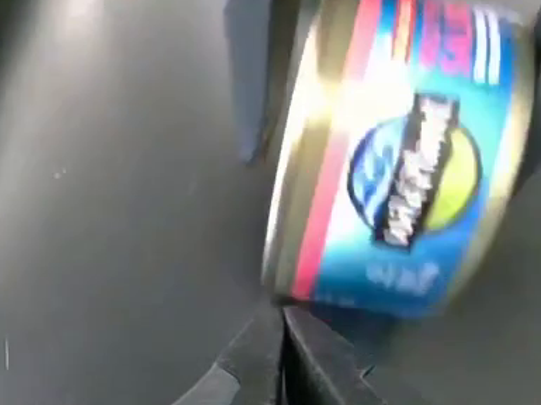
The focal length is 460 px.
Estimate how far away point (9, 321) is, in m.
0.158
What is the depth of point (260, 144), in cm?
10.9
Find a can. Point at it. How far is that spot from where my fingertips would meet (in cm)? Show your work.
Where the fingertips would meet: pixel (287, 330), depth ≈ 11.0 cm
Can: pixel (405, 128), depth ≈ 8.5 cm
Ahead = object depth − fingertip depth = 8.5 − 11.0 = -2.5 cm
Right of the fingertips ≈ 2.0 cm
Down from the fingertips ≈ -4.2 cm
Distance = √(ahead² + right² + down²) = √((-2.5)² + 2.0² + (-4.2)²) = 5.3 cm
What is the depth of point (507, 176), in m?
0.088
